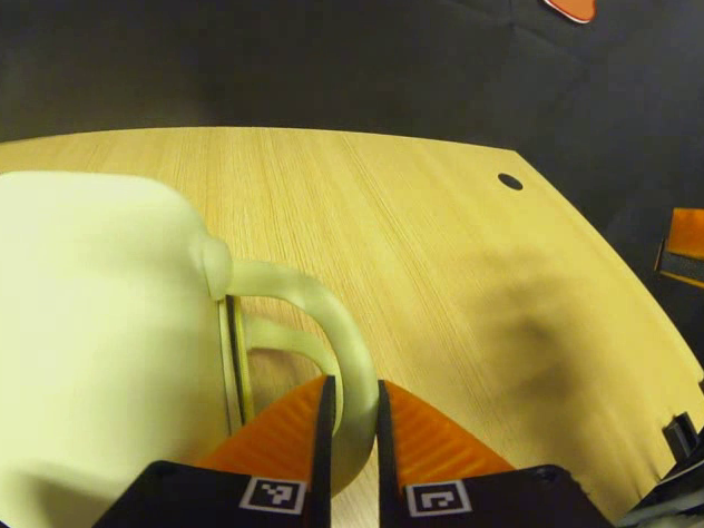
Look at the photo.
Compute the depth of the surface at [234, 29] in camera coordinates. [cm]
about 35.7 cm

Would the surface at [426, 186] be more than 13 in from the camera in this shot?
yep

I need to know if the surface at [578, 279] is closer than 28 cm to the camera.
nope

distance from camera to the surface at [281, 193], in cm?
about 42.6 cm

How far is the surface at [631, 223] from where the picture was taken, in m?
about 0.718 m

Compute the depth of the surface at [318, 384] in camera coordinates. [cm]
about 14.3 cm

